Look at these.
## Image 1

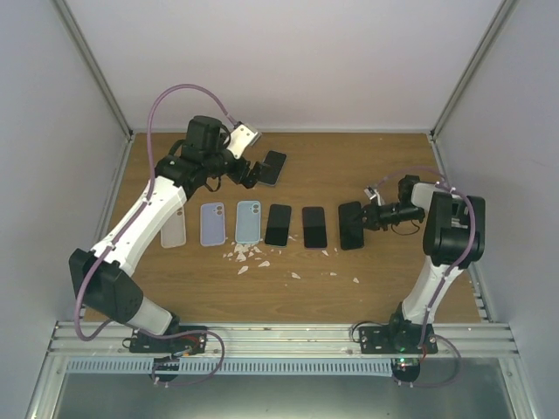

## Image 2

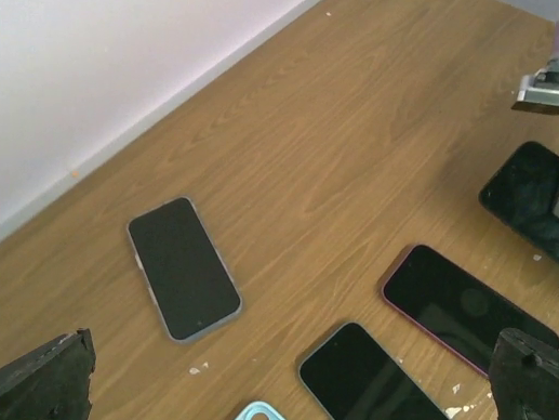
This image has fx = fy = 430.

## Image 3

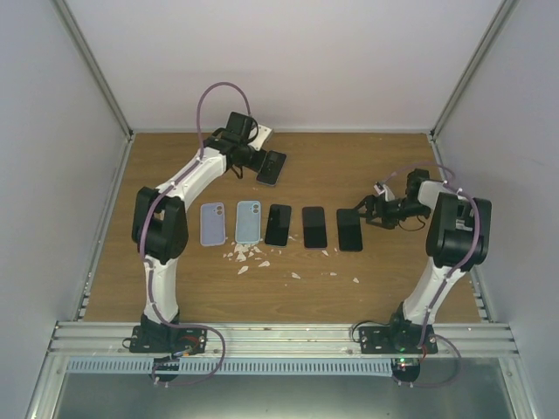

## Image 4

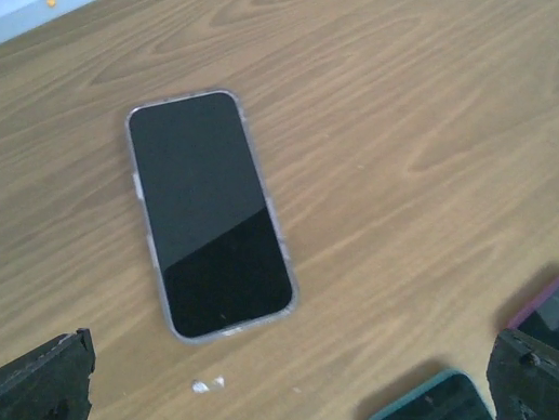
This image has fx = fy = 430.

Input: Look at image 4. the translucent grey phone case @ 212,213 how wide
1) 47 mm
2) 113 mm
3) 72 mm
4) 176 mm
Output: 3) 72 mm
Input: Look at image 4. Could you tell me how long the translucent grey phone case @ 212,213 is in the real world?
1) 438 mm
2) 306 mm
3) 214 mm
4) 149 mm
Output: 4) 149 mm
